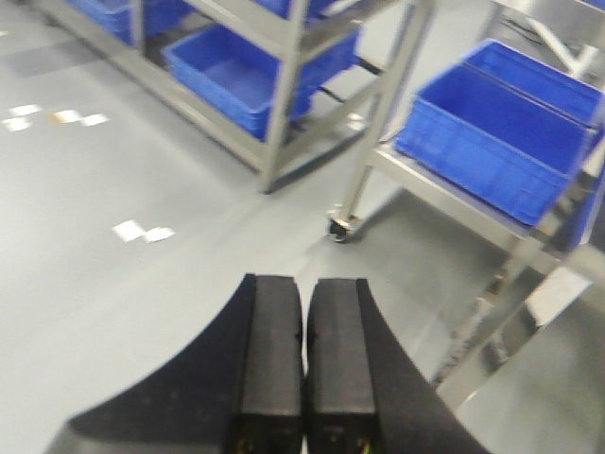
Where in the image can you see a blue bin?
[501, 132]

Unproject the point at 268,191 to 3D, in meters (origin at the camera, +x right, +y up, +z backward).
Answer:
(-0.076, 0.052, -1.547)

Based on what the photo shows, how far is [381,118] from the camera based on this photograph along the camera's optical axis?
115.7 cm

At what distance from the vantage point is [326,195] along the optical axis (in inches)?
63.81

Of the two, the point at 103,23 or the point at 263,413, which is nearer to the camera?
the point at 263,413

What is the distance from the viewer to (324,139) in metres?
1.853

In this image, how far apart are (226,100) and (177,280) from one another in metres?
0.563

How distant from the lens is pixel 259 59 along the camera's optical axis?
171.4cm

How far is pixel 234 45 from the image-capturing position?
1751mm

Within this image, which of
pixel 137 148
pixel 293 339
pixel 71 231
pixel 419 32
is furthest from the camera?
pixel 137 148

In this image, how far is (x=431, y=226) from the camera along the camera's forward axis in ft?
5.388

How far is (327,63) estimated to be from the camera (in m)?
1.571

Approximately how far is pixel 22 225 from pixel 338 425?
135.9cm

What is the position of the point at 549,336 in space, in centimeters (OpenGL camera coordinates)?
(78.0, -39.0, -142.9)

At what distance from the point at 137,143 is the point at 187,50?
351 mm

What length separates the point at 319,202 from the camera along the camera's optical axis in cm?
158.3

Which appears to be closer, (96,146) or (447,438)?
(447,438)

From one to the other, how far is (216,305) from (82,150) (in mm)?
686
